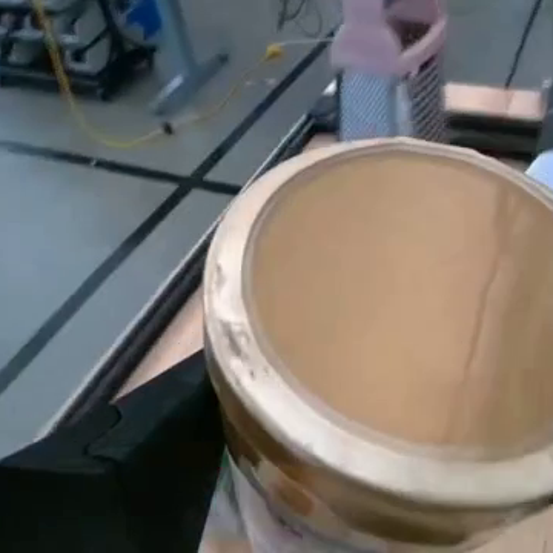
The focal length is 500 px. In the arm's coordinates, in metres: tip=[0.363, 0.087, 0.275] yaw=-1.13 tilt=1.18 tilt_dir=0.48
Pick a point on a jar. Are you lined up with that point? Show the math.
Jar: pixel (427, 329)
Where the gripper would land if lowered vertically: (377, 367)
Error right in the image: about 0.006 m
Error up in the image: about -0.022 m (measured in the arm's xy plane; from this camera angle, the point appears above the landing spot)
Image right, in the arm's axes = (cos(yaw), sin(yaw)) = (cos(-1.13), sin(-1.13)) = (0.427, -0.904)
Image up, in the arm's axes = (-sin(yaw), cos(yaw)) = (0.904, 0.427)
Move = error right * image right + error up * image up = 0.006 * (0.427, -0.904) + (-0.022) * (0.904, 0.427) = (-0.017, -0.015) m
New position = tip + move = (0.363, 0.087) + (-0.017, -0.015) = (0.346, 0.072) m
Distance to move = sqrt((-0.017)^2 + (-0.015)^2) = 0.023 m
Lined up (within 0.02 m)? 0.023 >= 0.02, so no
